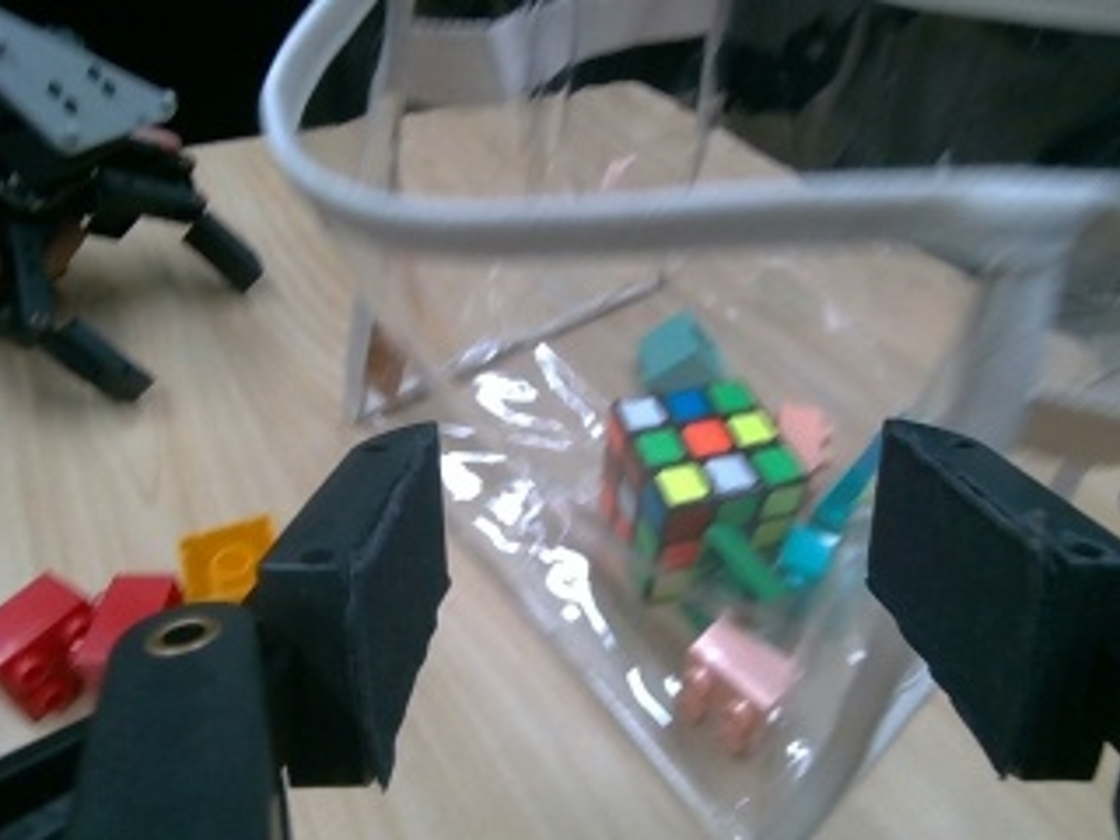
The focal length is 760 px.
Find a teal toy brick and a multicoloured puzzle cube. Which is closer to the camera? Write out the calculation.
Teal toy brick: at (680, 362), depth ≈ 36.2 cm
Multicoloured puzzle cube: at (701, 460), depth ≈ 26.8 cm
Comparison: 26.8 < 36.2
Closer to the camera: multicoloured puzzle cube
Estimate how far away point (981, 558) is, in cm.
7.6
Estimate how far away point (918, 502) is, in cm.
8.7
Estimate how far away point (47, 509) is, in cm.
29.6
